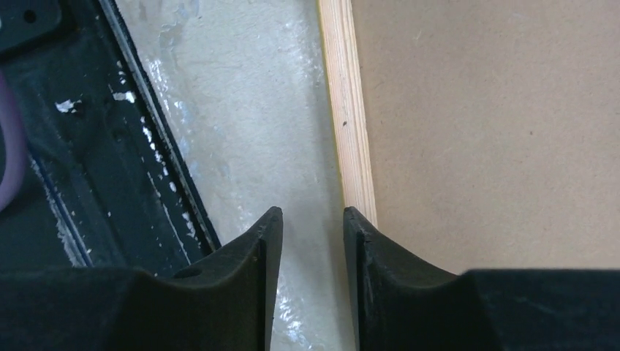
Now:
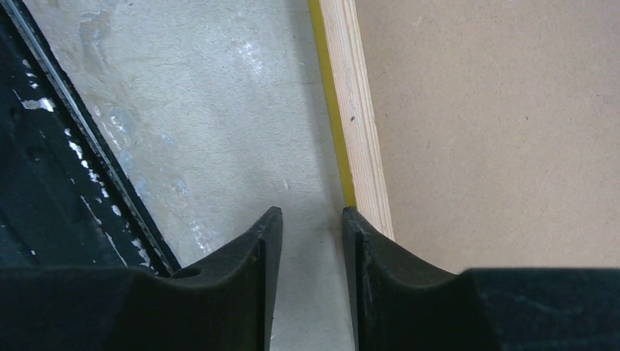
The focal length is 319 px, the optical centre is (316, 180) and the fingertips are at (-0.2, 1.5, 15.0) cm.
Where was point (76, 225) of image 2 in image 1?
[141, 195]
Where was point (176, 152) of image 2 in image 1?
[224, 142]
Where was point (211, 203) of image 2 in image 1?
[249, 188]
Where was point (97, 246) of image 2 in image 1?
[156, 215]
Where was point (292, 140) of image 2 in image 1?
[323, 138]
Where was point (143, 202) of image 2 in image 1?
[194, 182]
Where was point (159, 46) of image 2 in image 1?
[218, 52]
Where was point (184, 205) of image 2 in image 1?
[227, 188]
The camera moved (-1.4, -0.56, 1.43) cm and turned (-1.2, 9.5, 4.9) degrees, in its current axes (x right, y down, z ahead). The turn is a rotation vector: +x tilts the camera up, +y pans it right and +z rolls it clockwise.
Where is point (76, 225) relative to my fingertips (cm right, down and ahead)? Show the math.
In image 1: (141, 195)
Lens distortion: small
Without the rotation = (141, 195) rotated by (1.2, -9.5, -4.9) degrees = (67, 209)
Shift in y = 209 - 225 = -16 px
Pixels from centre = 209 - 180 = 29 px
Depth = (focal length · move down - pixels from centre · move ahead) / shift = (319 · (-0.56) - 29 · 1.43) / (-16) = (-178.64 - 41.47) / (-16) = -220.11 / (-16) = 13.8 cm
Right of the camera = (x - centre x) · depth / focal length = (76 - 316) · 13.8 / 319 = -10.4 cm
Down from the camera = (y - centre y) · depth / focal length = (225 - 180) · 13.8 / 319 = 1.9 cm
From the fingertips = (right, down, depth) - fingertips = (-10.4, 1.9, 13.8) - (-0.2, 1.5, 15.0) = (-10.2, 0.4, -1.2) cm
Between the fingers? no
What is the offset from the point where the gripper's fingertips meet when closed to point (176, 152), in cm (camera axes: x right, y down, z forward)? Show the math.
In image 1: (224, 142)
Lens distortion: small, but the parallax is too slight for a reliable depth
Depth ≈ 14.4 cm
Right of the camera = (x - centre x) · depth / focal length = (176 - 316) · 14.4 / 319 = -6.3 cm
Down from the camera = (y - centre y) · depth / focal length = (152 - 180) · 14.4 / 319 = -1.3 cm
From the fingertips = (right, down, depth) - fingertips = (-6.3, -1.3, 14.4) - (-0.2, 1.5, 15.0) = (-6.1, -2.8, -0.6) cm
Between the fingers? no
